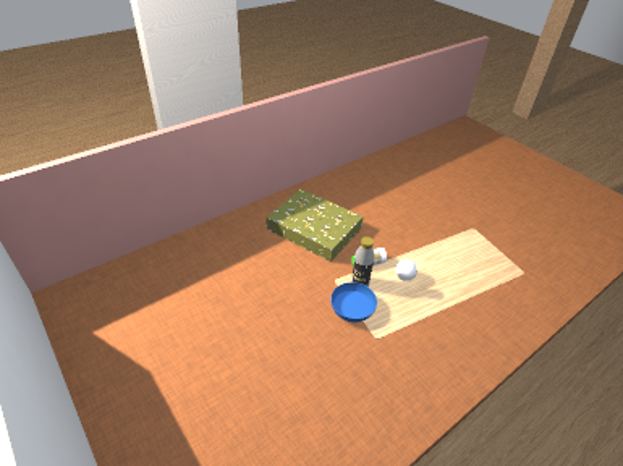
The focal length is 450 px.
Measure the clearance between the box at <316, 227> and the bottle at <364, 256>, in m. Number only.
0.08
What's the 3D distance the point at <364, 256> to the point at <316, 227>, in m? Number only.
0.23
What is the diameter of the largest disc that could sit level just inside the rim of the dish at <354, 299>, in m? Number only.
0.11
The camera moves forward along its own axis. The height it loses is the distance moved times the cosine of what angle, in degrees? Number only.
47
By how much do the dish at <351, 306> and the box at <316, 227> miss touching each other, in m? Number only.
0.11
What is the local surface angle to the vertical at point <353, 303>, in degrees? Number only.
90
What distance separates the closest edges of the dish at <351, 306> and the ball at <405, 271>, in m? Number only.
0.10
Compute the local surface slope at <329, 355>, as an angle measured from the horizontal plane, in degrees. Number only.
0
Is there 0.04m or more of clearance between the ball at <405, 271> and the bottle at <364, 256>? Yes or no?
yes
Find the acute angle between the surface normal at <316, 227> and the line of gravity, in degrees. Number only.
0
